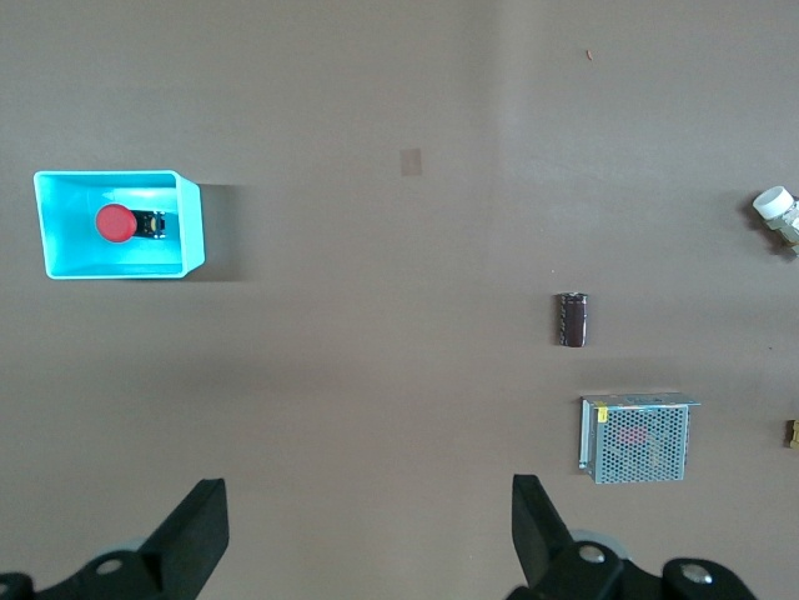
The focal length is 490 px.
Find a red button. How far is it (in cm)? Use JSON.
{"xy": [115, 221], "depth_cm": 48.2}
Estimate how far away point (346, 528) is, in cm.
63.0
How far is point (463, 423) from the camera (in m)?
0.608
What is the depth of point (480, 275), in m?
0.578
